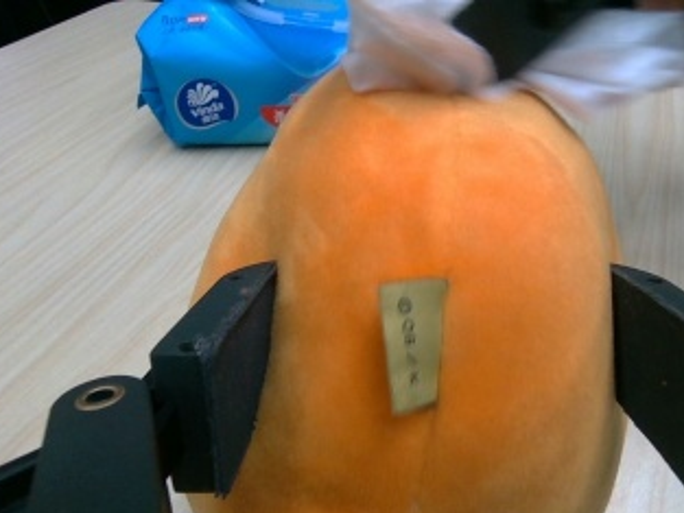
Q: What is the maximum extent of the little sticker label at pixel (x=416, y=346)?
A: Maybe 1.8 cm.
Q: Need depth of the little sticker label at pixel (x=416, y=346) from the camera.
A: 6.9 cm.
